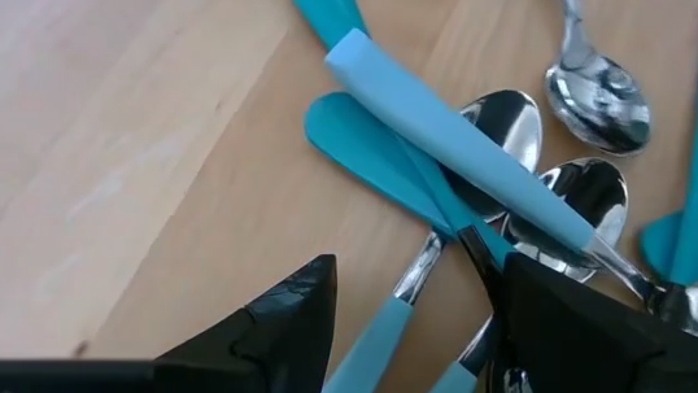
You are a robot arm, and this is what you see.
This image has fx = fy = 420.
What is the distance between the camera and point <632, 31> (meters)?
0.14 m
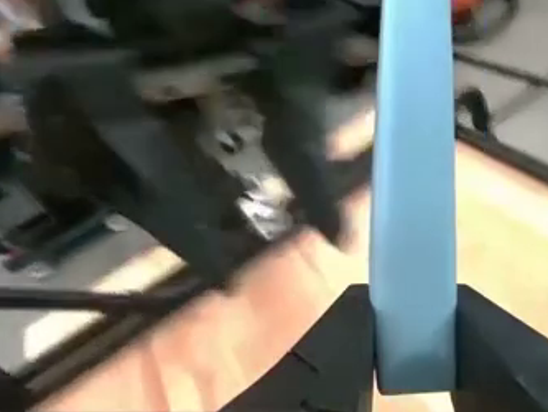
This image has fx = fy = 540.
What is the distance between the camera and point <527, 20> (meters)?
2.88 m
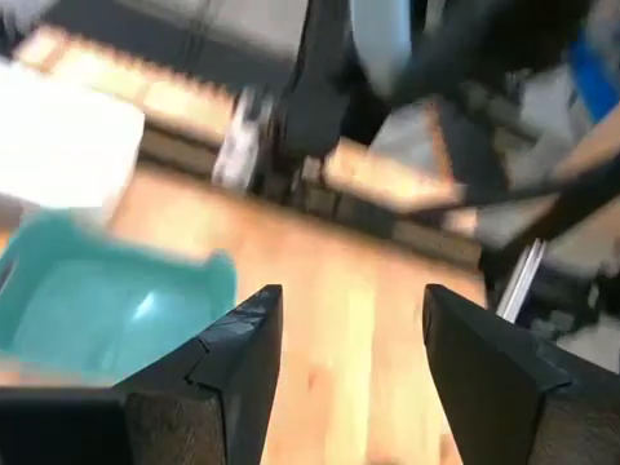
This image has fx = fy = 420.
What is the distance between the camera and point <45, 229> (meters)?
0.40 m
